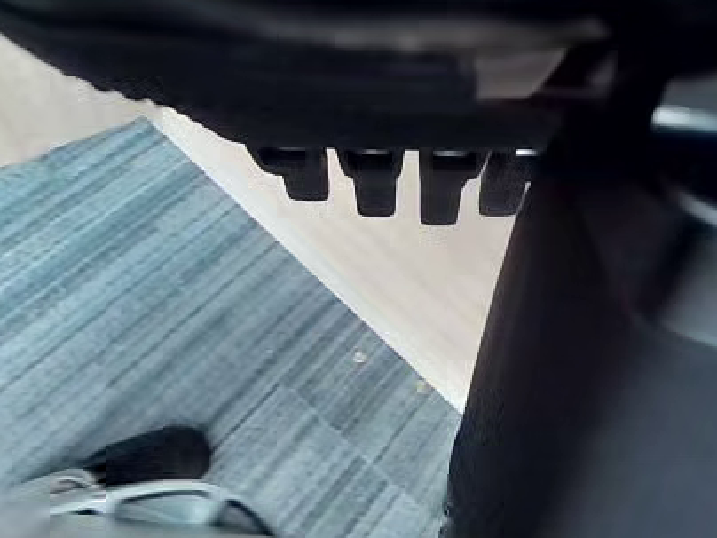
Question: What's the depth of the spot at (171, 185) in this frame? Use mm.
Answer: 628 millimeters

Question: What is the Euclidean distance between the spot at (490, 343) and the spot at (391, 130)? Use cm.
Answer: 2.9 centimeters

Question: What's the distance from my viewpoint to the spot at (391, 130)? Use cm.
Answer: 6.4 centimeters

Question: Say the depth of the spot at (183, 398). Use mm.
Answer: 562 millimeters

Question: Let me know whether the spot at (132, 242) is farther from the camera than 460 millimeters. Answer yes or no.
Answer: Yes

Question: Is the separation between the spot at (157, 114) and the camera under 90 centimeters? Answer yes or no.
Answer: Yes

